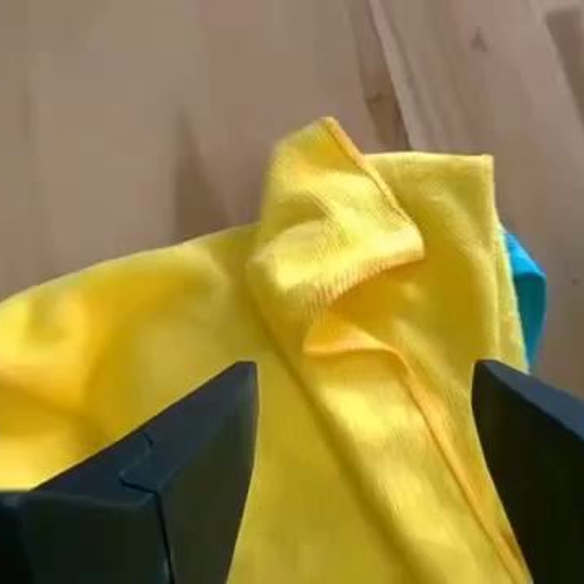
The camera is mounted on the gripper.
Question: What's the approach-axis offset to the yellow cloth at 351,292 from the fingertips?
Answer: 9.1 cm

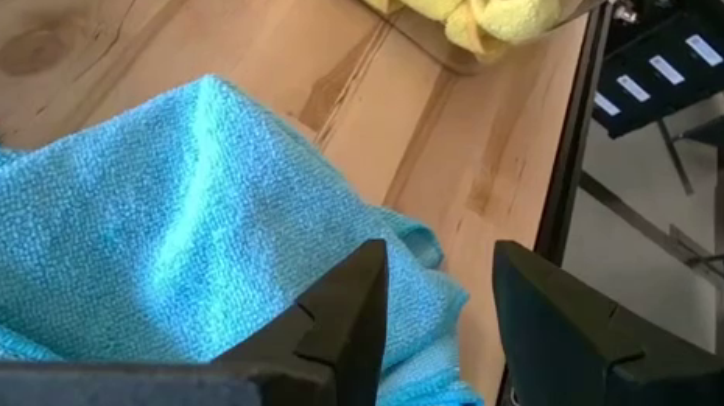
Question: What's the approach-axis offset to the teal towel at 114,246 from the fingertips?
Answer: 5.4 cm

